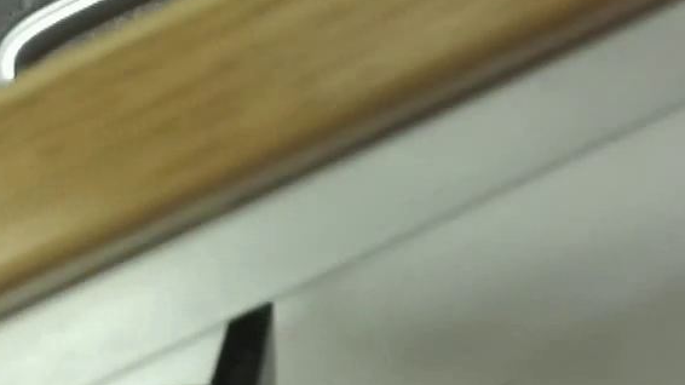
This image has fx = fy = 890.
| estimated depth of pixel (154, 177) | 0.12 meters |
| distance camera to pixel (293, 234) | 0.13 meters |
| viewer distance to pixel (40, 333) | 0.13 meters |
